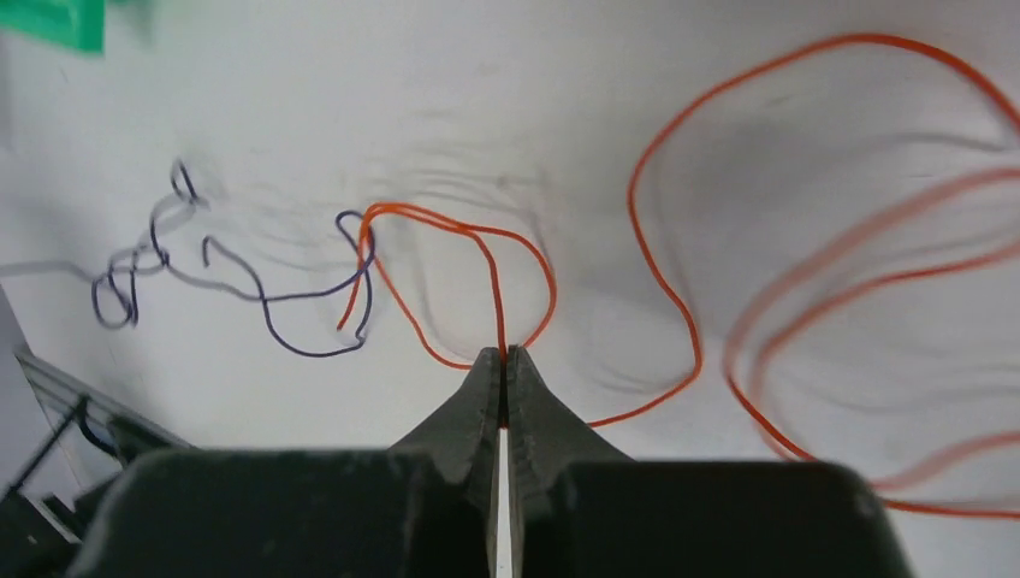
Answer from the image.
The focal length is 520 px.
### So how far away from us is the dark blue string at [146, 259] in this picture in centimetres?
around 33.9 cm

